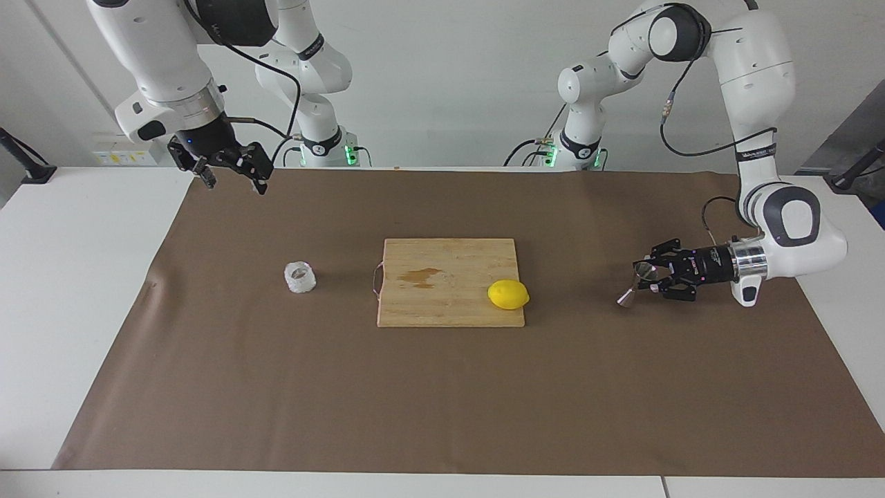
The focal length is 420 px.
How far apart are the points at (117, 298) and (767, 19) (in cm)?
143.4
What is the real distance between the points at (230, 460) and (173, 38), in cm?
70.9
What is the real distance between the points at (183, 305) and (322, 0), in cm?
111.5
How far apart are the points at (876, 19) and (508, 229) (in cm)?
164.4
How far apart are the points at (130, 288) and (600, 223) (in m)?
1.177
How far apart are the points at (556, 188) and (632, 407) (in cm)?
61.3
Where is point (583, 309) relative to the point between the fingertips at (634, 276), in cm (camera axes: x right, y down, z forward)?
-8.4, 8.2, 7.7
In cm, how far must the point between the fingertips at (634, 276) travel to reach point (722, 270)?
15.8
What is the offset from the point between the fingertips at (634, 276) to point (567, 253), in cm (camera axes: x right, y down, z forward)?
-9.5, -4.7, 16.8
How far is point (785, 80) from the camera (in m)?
0.731
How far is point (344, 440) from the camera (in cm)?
81.4
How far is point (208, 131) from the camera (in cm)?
59.0
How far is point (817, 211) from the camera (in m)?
0.745
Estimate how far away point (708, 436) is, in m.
0.827
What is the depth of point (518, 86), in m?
1.736
